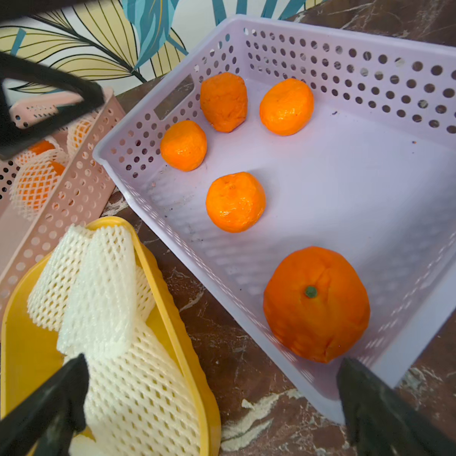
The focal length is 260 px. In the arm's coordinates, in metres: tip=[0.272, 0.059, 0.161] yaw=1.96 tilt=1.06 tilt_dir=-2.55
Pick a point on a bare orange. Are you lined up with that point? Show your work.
Bare orange: pixel (235, 195)
Going straight down, the gripper lands at: (271, 385)
Error right in the picture ≈ -0.010 m
Error up in the picture ≈ 0.151 m
Picture right, in the arm's axes = (cos(yaw), sin(yaw)) = (cos(1.96), sin(1.96)) = (-0.379, 0.925)
Picture up, in the arm's axes = (-sin(yaw), cos(yaw)) = (-0.925, -0.379)
Move = error right × picture right + error up × picture up = -0.010 × (-0.379, 0.925) + 0.151 × (-0.925, -0.379) = (-0.136, -0.066) m
Goal = tip + move = (0.272, 0.059) + (-0.136, -0.066) = (0.136, -0.007) m
Distance to move = √((-0.136)² + (-0.066)²) = 0.151 m
Lined up (within 0.02 m)? 0.151 ≥ 0.02, so no
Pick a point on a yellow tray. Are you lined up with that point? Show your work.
Yellow tray: pixel (32, 358)
Going straight down, the gripper lands at: (271, 385)
Error right in the picture ≈ -0.233 m
Error up in the picture ≈ 0.021 m
Picture right, in the arm's axes = (cos(yaw), sin(yaw)) = (cos(1.96), sin(1.96)) = (-0.379, 0.925)
Picture up, in the arm's axes = (-sin(yaw), cos(yaw)) = (-0.925, -0.379)
Move = error right × picture right + error up × picture up = -0.233 × (-0.379, 0.925) + 0.021 × (-0.925, -0.379) = (0.069, -0.223) m
Goal = tip + move = (0.272, 0.059) + (0.069, -0.223) = (0.341, -0.164) m
Distance to move = √(0.069² + (-0.223)²) = 0.233 m
Lined up (within 0.02 m)? 0.233 ≥ 0.02, so no
